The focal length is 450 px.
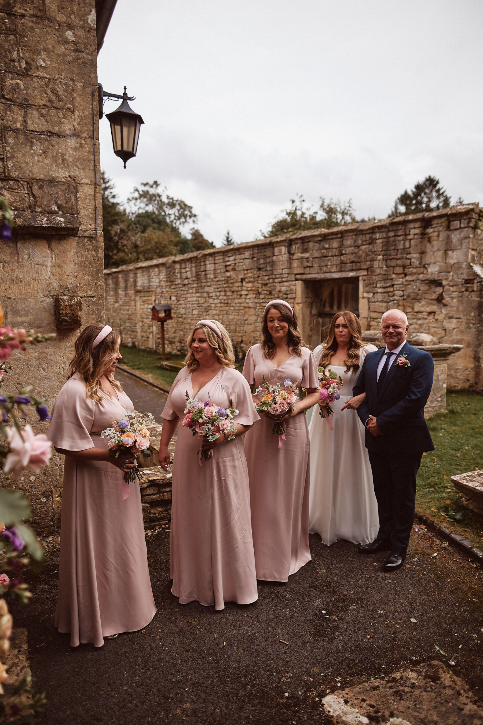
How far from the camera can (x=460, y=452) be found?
664 centimetres

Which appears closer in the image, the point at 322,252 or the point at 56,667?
the point at 56,667

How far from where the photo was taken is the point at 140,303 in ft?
72.7

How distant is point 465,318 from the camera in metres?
10.3

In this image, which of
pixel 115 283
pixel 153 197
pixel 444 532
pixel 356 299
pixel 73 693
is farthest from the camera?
pixel 153 197

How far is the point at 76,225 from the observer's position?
3908mm

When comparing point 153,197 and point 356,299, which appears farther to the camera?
point 153,197

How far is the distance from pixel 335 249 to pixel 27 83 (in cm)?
1006

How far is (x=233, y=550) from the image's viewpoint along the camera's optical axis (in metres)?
3.50

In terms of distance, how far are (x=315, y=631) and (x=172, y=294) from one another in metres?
17.8

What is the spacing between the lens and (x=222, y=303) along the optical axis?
17109 millimetres

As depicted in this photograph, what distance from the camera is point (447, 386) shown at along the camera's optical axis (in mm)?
10648

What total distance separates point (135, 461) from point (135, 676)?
1314 mm

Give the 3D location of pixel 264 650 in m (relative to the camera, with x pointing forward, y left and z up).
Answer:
(3.04, -0.16, -1.95)

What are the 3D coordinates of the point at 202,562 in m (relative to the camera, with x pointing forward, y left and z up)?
(3.51, 0.31, -1.56)

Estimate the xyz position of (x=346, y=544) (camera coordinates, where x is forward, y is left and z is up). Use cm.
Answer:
(451, -105, -182)

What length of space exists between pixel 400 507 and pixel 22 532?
11.9ft

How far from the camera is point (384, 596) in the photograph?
364 centimetres

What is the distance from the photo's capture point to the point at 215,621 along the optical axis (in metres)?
3.35

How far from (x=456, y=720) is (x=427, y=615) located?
0.94m

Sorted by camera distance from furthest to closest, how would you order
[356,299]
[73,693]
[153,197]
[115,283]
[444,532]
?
[153,197], [115,283], [356,299], [444,532], [73,693]

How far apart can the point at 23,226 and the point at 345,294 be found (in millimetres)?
10764
